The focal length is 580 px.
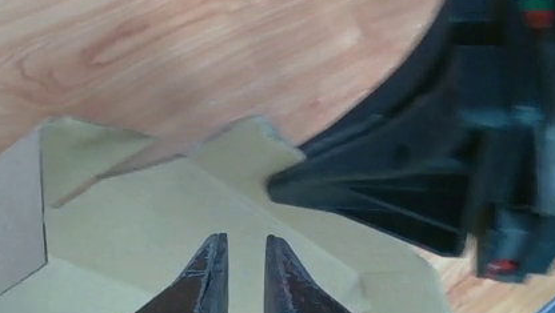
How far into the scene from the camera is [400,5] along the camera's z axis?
1.612 feet

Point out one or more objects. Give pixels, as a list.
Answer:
- cardboard (115,213)

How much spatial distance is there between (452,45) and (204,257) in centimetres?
9.1

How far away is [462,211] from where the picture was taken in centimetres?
19.6

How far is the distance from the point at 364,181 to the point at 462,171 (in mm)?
46

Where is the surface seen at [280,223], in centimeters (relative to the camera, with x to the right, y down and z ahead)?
(0.1, 3.0, 26.0)

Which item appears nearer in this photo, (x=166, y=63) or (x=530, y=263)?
(x=530, y=263)

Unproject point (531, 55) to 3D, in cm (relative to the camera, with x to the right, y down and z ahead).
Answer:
(6.2, -2.5, 14.4)

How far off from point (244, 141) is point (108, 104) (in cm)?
20.0

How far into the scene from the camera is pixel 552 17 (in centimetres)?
14.8

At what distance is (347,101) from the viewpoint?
461 millimetres

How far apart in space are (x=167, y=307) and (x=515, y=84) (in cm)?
9.7

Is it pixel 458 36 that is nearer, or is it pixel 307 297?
pixel 307 297

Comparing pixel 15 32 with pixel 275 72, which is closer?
pixel 15 32

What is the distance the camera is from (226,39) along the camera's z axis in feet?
1.39

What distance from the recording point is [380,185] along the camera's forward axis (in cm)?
20.8

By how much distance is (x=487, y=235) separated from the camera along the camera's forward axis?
7.15 inches

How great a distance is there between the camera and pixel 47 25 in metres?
0.37
